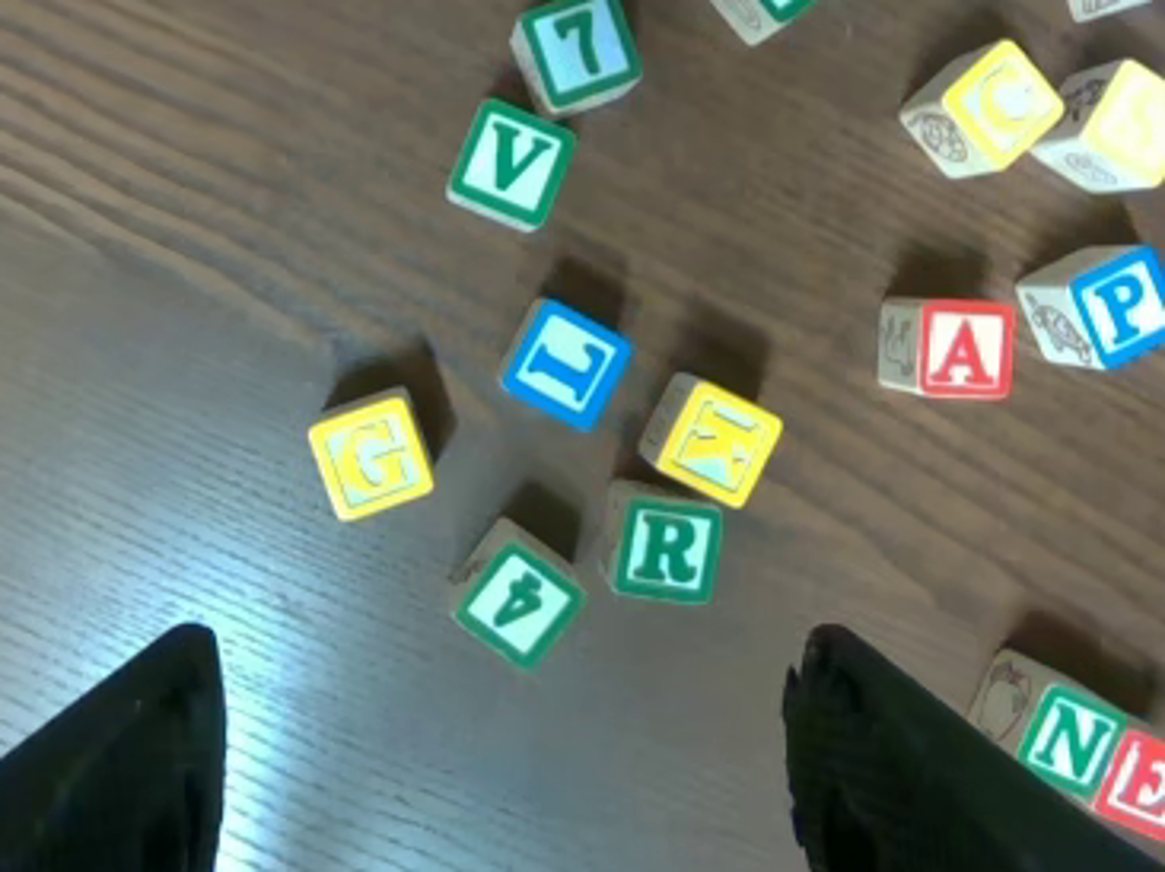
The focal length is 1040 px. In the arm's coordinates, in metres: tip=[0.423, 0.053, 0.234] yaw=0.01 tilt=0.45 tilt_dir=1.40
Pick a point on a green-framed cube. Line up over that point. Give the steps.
Green-framed cube: at (514, 160)
Where the gripper would land: (426, 415)
Offset right in the image ~ 0.024 m
Offset up in the image ~ 0.078 m
Image right, in the arm's axes = (cos(yaw), sin(yaw)) = (cos(0.01), sin(0.01)) = (1.000, 0.010)
Image up, in the arm's axes = (-sin(yaw), cos(yaw)) = (-0.010, 1.000)
Move = offset right * image right + offset up * image up = 0.024 * (1.000, 0.010) + 0.078 * (-0.010, 1.000) = (0.023, 0.078) m
Goal = tip + move = (0.423, 0.053) + (0.023, 0.078) = (0.446, 0.131) m
Length of the move = sqrt(0.023**2 + 0.078**2) = 0.081 m
Lined up before the move (within 0.02 m)? 0.081 >= 0.02, so no
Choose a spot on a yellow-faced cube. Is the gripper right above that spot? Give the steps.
Yellow-faced cube: at (367, 443)
Where the gripper would land: (426, 415)
Offset right in the image ~ -0.018 m
Offset up in the image ~ -0.006 m
Image right, in the arm's axes = (cos(yaw), sin(yaw)) = (cos(0.01), sin(0.01)) = (1.000, 0.010)
Image up, in the arm's axes = (-sin(yaw), cos(yaw)) = (-0.010, 1.000)
Move = offset right * image right + offset up * image up = -0.018 * (1.000, 0.010) + (-0.006) * (-0.010, 1.000) = (-0.018, -0.006) m
Goal = tip + move = (0.423, 0.053) + (-0.018, -0.006) = (0.405, 0.047) m
Length of the move = sqrt((-0.018)**2 + (-0.006)**2) = 0.019 m
Lined up (within 0.02 m)? 0.019 < 0.02, so yes
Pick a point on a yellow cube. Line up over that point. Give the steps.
Yellow cube: at (1115, 141)
Where the gripper would land: (426, 415)
Offset right in the image ~ 0.209 m
Offset up in the image ~ 0.088 m
Image right, in the arm's axes = (cos(yaw), sin(yaw)) = (cos(0.01), sin(0.01)) = (1.000, 0.010)
Image up, in the arm's axes = (-sin(yaw), cos(yaw)) = (-0.010, 1.000)
Move = offset right * image right + offset up * image up = 0.209 * (1.000, 0.010) + 0.088 * (-0.010, 1.000) = (0.208, 0.090) m
Goal = tip + move = (0.423, 0.053) + (0.208, 0.090) = (0.631, 0.143) m
Length of the move = sqrt(0.208**2 + 0.090**2) = 0.227 m
Lined up before the move (within 0.02 m)? 0.227 >= 0.02, so no
